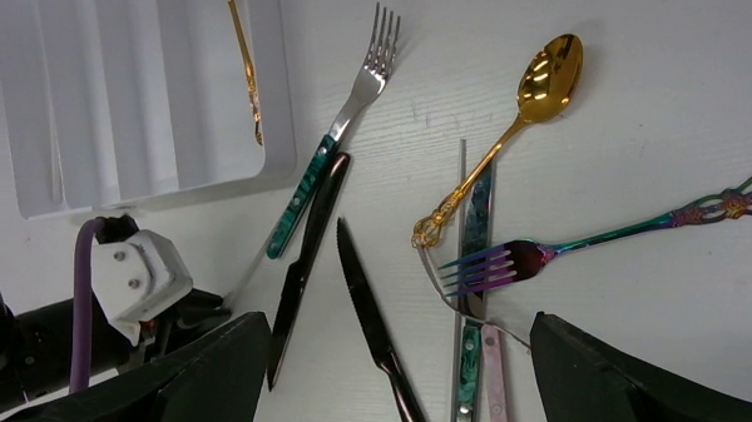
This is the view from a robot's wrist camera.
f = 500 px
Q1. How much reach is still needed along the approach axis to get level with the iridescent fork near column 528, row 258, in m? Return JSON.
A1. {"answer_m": 0.125}

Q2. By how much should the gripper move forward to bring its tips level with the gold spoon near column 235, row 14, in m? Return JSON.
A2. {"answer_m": 0.329}

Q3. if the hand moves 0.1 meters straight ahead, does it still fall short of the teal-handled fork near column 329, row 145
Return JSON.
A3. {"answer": true}

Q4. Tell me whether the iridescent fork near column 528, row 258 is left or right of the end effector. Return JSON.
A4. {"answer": "right"}

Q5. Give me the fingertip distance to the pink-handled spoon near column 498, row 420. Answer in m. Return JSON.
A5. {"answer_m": 0.219}

